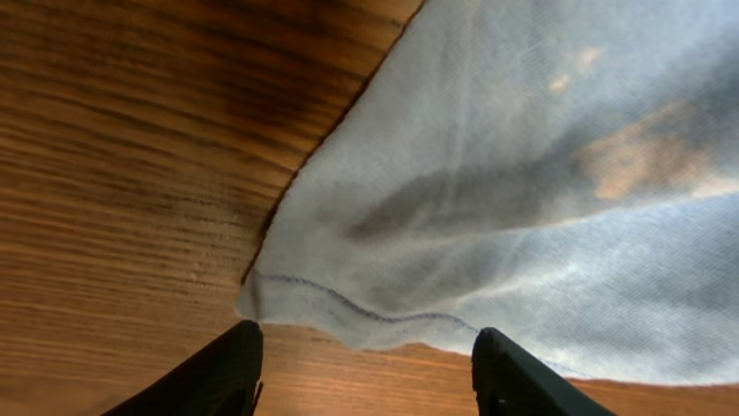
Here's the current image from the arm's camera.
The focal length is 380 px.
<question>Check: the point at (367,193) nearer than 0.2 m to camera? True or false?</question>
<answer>True</answer>
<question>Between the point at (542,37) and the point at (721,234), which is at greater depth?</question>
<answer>The point at (721,234)</answer>
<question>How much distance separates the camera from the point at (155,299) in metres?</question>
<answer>0.107 m</answer>
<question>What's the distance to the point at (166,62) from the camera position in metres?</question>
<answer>0.072 m</answer>
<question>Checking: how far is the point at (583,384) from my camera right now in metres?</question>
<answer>0.145 m</answer>
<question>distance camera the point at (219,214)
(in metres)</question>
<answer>0.092 m</answer>
